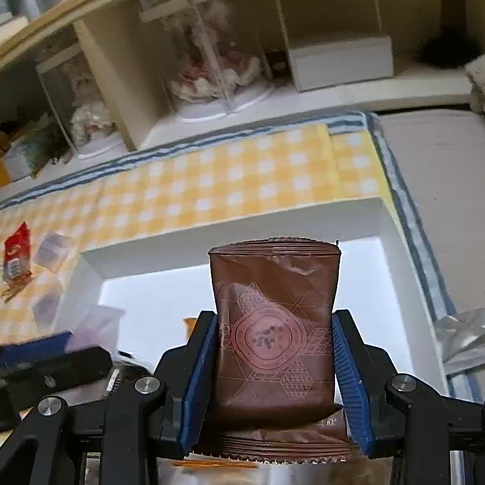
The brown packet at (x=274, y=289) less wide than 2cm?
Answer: nope
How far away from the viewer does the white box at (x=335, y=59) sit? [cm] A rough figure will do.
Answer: Around 48cm.
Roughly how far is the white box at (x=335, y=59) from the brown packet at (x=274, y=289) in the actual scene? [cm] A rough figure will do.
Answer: ~49cm
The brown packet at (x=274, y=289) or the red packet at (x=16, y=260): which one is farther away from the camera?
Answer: The farther one is the red packet.
